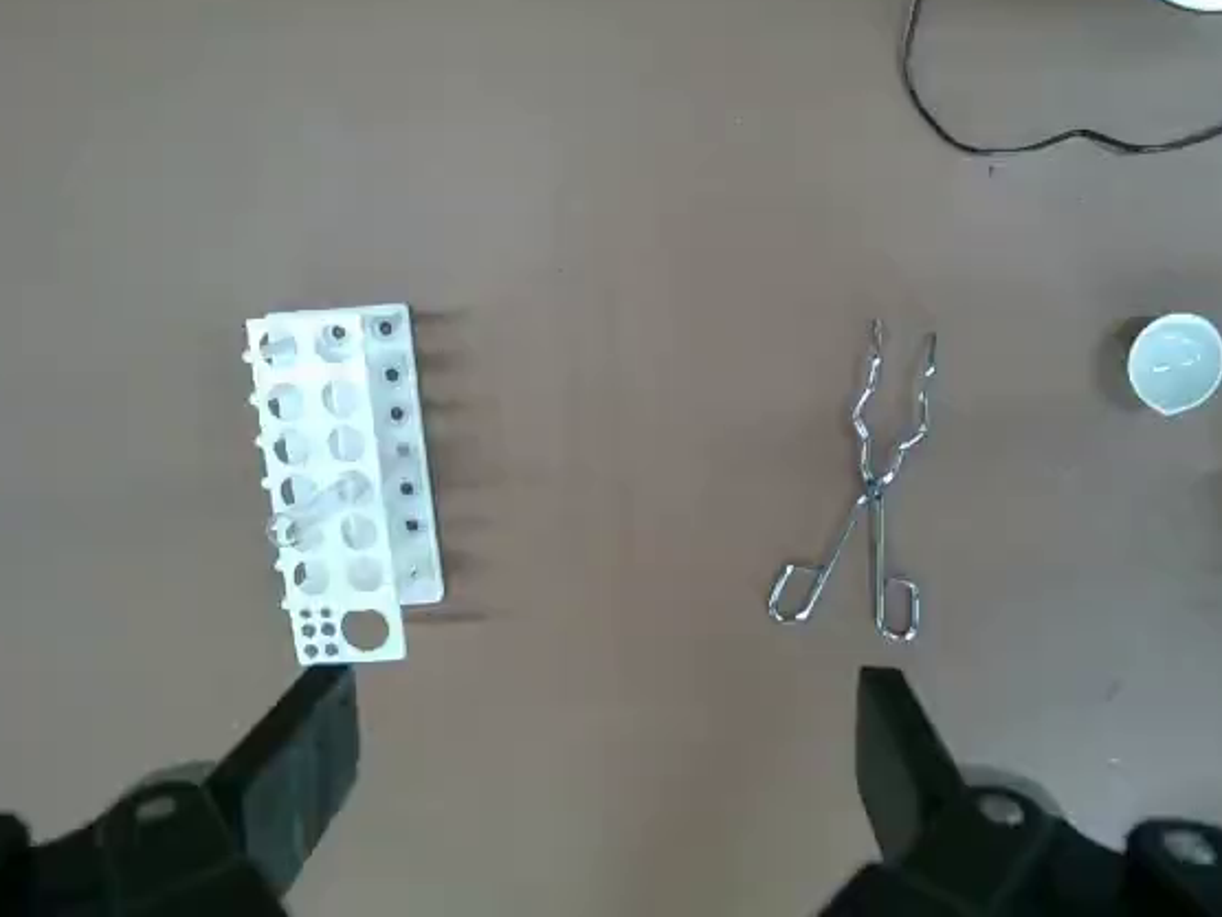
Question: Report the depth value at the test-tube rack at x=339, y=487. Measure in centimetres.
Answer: 52.2cm.

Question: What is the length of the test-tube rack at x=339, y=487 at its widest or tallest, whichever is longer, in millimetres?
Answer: 222mm.

